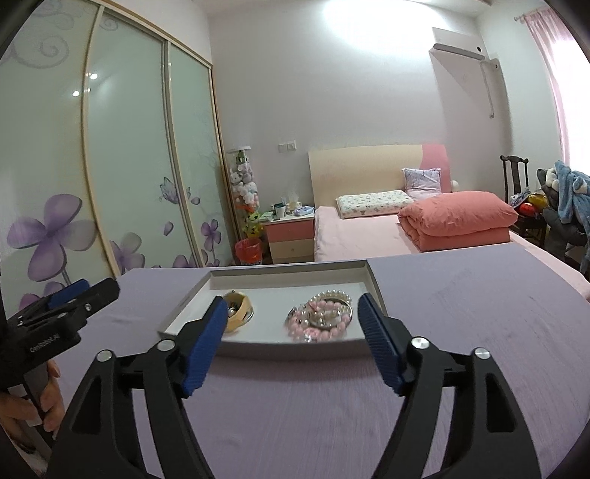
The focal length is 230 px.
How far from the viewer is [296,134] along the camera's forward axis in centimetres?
213.4

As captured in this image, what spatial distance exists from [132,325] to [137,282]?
235 millimetres

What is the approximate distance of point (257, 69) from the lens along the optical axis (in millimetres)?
1932

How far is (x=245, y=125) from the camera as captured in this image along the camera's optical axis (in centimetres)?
215.0

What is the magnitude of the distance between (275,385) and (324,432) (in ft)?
0.27

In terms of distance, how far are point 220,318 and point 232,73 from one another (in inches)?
105.62

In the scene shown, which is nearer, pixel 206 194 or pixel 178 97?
pixel 178 97

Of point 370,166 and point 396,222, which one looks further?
point 370,166

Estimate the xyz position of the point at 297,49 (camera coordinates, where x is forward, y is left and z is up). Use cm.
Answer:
(181.2, -3.1, 198.2)

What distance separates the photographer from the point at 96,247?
76.2 cm

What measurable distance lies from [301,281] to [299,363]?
0.20m

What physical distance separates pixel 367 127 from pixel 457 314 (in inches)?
86.22

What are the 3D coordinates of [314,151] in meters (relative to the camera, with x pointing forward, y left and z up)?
(2.132, -0.193, 0.852)

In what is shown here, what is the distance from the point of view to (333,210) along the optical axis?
6.899 feet

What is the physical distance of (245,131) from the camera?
217.2cm

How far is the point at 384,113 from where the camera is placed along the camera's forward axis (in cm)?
194.8

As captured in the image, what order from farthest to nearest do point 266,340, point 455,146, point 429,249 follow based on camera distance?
point 455,146 → point 429,249 → point 266,340

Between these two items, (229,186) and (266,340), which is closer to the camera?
(266,340)

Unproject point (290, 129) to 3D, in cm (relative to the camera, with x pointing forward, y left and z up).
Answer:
(212.4, 4.4, 109.3)

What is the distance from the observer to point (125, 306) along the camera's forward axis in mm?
416

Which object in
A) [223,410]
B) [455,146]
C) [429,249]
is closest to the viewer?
[223,410]

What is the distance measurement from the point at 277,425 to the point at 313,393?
2.16 inches

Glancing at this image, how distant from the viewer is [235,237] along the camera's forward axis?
8.205 feet
